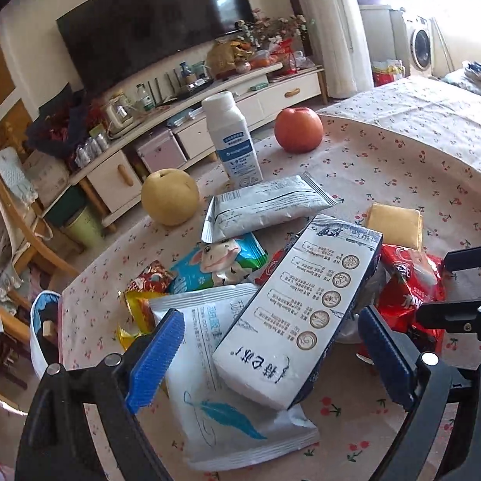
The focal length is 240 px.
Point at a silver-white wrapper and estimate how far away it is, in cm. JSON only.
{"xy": [266, 206], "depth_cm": 25.0}
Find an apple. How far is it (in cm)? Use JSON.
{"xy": [299, 130], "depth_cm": 32.4}
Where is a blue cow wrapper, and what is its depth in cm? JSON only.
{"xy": [224, 264], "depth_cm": 21.6}
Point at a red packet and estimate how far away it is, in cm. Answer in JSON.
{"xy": [410, 299], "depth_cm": 13.4}
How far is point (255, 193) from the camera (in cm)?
27.3
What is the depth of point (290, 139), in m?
0.335
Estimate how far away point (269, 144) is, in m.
0.397
